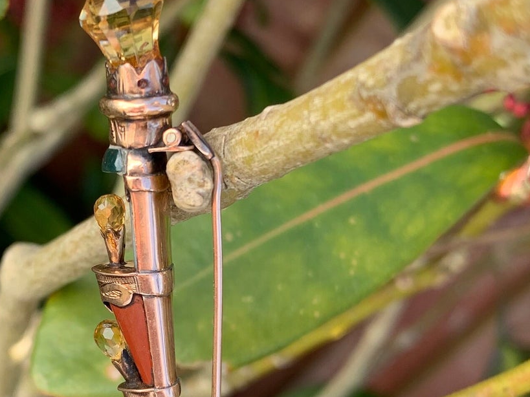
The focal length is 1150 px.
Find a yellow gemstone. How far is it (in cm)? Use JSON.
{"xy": [123, 18], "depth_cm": 10.8}
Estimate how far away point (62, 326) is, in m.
0.146
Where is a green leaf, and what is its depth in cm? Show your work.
Pixel: (299, 249)
Opposite edges: (37, 383), (512, 140)
Span in pixels = √((512 − 37)² + (383 − 140)²) = 534 px
Physical span ≈ 7.1 cm
Distance from the camera = focal length × physical span ÷ span in pixels = 1150 × 7.1 ÷ 534 = 15.3 cm
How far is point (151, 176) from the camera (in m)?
0.113
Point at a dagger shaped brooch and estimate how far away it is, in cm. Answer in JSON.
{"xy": [149, 231], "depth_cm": 11.6}
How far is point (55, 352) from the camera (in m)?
0.145
